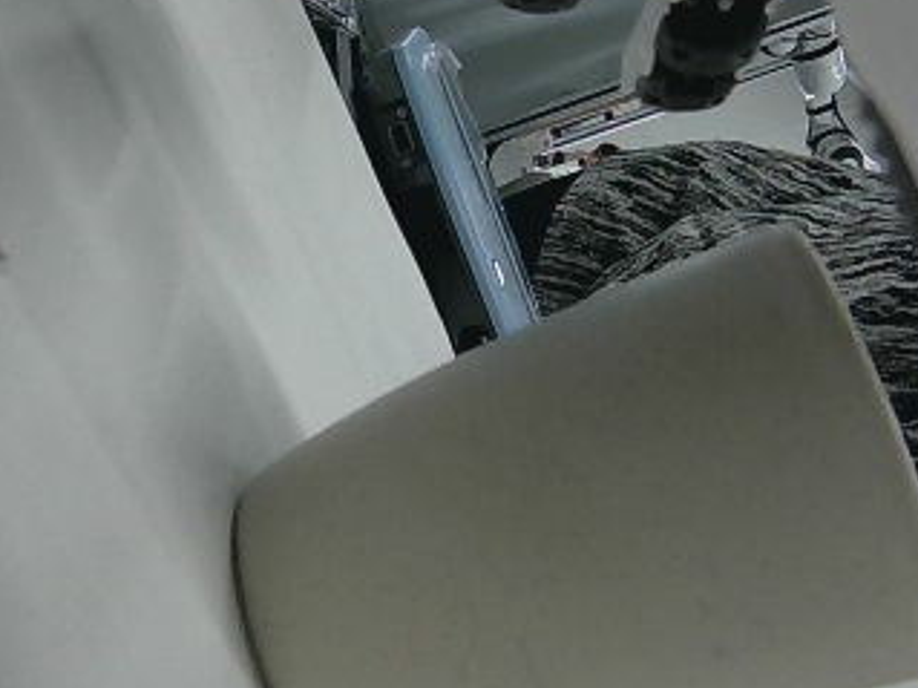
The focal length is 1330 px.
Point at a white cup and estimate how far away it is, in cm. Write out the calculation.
Position in the image: (631, 522)
Edge pixels: (246, 601), (899, 438)
Span in pixels = sqrt((899 - 246)**2 + (601 - 438)**2) = 673 px
Real span ~ 10.6 cm
Depth = focal length * real span / span in pixels = 1330 * 10.6 / 673 = 20.9 cm
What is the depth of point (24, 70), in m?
0.207
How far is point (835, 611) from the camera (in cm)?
19.3
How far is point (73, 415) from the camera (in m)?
0.183
